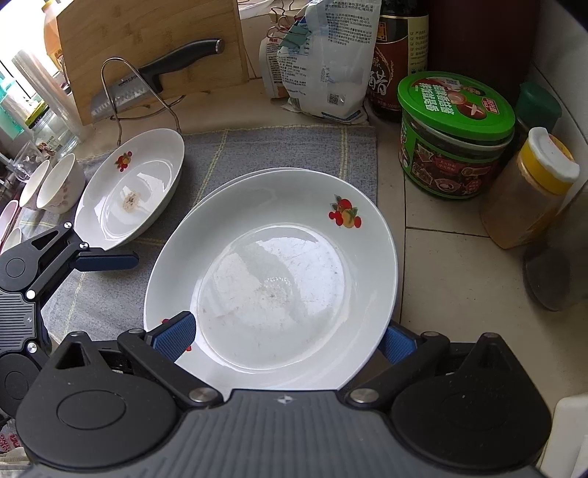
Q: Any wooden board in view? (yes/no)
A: yes
